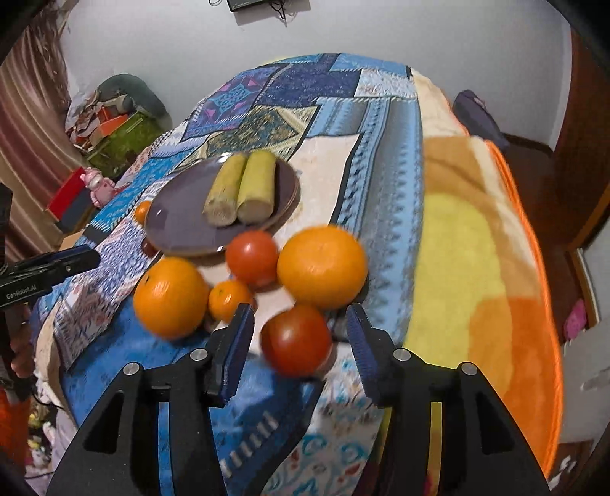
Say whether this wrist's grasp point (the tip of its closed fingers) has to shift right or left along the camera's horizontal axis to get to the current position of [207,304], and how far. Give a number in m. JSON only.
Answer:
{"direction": "left", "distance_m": 0.072}

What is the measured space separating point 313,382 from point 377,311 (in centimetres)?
6.7

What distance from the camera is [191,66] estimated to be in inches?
39.98

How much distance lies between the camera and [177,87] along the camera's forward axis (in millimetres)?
1128

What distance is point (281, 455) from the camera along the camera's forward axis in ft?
0.346

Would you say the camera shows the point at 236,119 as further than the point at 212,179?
Yes

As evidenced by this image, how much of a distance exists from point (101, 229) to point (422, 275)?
0.464m

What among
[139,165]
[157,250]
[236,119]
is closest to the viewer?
[157,250]

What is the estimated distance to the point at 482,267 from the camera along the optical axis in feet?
0.488

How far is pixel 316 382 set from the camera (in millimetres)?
139

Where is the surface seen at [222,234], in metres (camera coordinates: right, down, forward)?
(-0.079, -0.019, 0.237)

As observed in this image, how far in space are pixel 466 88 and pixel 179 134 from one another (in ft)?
5.212

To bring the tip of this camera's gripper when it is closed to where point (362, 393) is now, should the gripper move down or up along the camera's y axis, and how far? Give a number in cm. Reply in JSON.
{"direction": "down", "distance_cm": 5.3}

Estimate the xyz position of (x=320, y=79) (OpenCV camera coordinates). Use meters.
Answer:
(0.052, -0.389, 0.423)

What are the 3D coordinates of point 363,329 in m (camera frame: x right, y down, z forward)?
(0.027, 0.032, 0.092)

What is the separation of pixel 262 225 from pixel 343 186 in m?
0.094

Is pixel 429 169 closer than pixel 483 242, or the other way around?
pixel 483 242

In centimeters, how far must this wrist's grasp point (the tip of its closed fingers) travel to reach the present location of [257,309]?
6.2

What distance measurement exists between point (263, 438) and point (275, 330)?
0.257ft

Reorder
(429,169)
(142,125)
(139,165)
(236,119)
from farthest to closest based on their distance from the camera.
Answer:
1. (142,125)
2. (139,165)
3. (236,119)
4. (429,169)

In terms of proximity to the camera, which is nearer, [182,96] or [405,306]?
[405,306]

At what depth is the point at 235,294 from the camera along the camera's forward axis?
0.550 ft

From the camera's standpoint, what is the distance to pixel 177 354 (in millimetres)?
163

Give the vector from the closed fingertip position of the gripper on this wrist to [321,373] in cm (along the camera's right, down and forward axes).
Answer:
(1.5, 4.3, 1.2)

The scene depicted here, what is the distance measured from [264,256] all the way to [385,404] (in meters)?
0.134

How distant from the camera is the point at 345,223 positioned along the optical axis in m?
0.211

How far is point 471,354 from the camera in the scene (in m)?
0.120
